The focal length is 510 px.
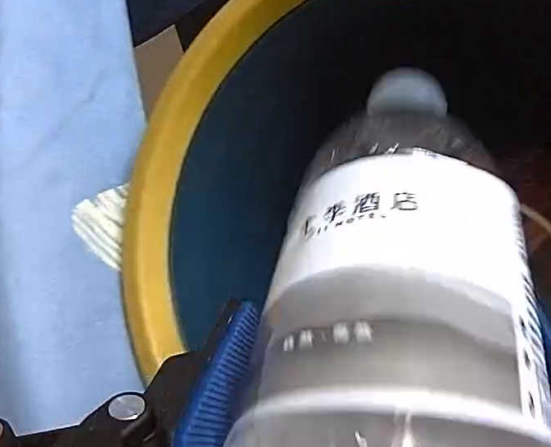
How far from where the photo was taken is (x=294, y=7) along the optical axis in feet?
0.558

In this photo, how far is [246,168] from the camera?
205 mm

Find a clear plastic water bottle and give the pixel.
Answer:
(395,299)

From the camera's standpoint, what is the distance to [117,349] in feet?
0.564

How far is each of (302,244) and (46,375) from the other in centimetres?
10.4

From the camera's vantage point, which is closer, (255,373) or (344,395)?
(344,395)

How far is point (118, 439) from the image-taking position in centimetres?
7.5

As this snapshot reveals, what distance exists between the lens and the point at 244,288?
21.0 centimetres

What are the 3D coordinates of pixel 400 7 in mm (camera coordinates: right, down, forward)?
(44, -80, 172)

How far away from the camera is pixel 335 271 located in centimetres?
9.4

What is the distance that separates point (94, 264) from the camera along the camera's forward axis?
17.9cm

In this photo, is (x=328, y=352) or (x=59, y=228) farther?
(x=59, y=228)

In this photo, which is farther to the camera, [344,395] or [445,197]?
[445,197]

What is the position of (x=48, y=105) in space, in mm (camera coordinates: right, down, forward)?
(-93, -44, 186)

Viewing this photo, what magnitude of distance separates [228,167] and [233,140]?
0.035ft

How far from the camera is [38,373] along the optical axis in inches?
5.89

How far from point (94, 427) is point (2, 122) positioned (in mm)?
139
